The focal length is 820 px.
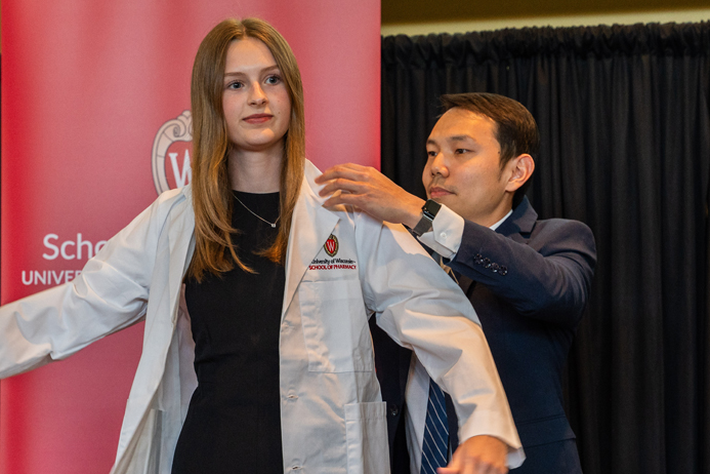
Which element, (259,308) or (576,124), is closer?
(259,308)

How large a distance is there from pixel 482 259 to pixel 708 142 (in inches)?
63.6

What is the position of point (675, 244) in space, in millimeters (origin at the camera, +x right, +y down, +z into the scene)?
(1138, 29, 2926)

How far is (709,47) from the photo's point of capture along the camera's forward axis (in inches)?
116

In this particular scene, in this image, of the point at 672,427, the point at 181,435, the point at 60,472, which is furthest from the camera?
the point at 672,427

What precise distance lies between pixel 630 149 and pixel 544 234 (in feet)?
3.73

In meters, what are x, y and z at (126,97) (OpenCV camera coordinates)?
(-0.69, -0.42, 2.47)

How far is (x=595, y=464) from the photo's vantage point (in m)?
2.82

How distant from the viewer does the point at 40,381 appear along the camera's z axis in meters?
2.44

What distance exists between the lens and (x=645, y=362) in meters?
2.85

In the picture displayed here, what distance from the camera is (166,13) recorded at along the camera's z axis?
248 cm

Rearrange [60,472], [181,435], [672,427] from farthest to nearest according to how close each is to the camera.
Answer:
[672,427] → [60,472] → [181,435]

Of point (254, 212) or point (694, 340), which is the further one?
point (694, 340)

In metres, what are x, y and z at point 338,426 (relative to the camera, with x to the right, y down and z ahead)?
(-0.03, 0.35, 1.51)

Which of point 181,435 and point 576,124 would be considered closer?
point 181,435

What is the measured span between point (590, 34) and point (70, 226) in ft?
6.28

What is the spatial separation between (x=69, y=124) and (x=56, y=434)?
938 millimetres

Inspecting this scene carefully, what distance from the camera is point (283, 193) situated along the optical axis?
5.45 feet

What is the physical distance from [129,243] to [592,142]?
6.16 ft

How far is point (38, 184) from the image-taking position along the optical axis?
8.10 ft

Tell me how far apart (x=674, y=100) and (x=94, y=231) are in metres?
2.05

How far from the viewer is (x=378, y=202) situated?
5.28ft

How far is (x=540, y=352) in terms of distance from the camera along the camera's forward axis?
6.24ft
